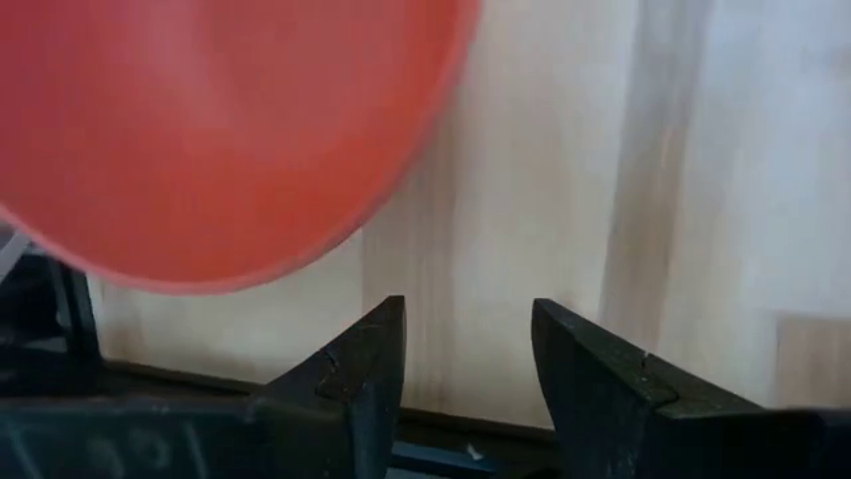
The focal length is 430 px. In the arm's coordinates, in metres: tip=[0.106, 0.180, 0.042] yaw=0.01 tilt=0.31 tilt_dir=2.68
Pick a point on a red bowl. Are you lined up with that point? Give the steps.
Red bowl: at (217, 120)
Going straight down, the gripper lands at: (499, 262)
Error right in the picture ≈ -0.098 m
Error up in the picture ≈ 0.051 m
Picture right, in the arm's axes = (cos(yaw), sin(yaw)) = (cos(0.01), sin(0.01)) = (1.000, 0.010)
Picture up, in the arm's axes = (-sin(yaw), cos(yaw)) = (-0.010, 1.000)
Move = error right × picture right + error up × picture up = -0.098 × (1.000, 0.010) + 0.051 × (-0.010, 1.000) = (-0.099, 0.050) m
Goal = tip + move = (0.106, 0.180) + (-0.099, 0.050) = (0.007, 0.230) m
Distance to move = √((-0.099)² + 0.050²) = 0.111 m
Lined up (within 0.02 m)? 0.111 ≥ 0.02, so no
